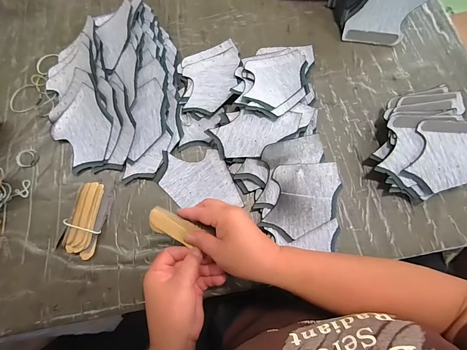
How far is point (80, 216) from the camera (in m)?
0.388
